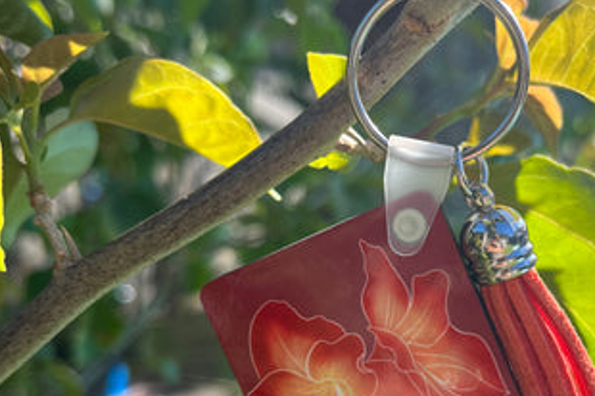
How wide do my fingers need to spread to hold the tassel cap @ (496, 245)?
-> 11mm
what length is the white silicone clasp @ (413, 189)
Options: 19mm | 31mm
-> 19mm
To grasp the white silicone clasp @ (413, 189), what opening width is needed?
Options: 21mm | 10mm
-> 10mm
